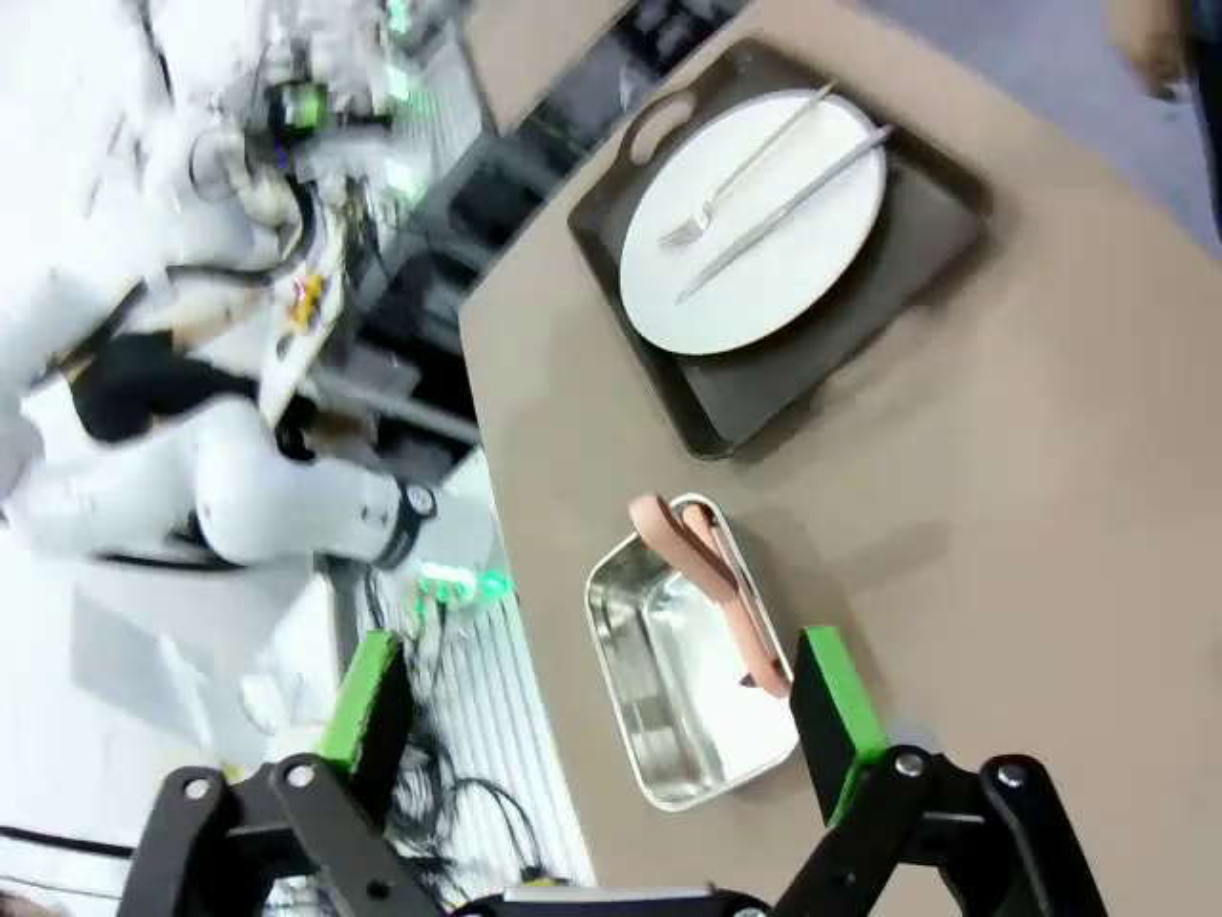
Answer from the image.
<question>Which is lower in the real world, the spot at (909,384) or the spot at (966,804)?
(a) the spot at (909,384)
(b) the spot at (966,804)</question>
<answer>a</answer>
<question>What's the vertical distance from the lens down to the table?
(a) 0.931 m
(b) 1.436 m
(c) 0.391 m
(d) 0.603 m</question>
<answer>c</answer>
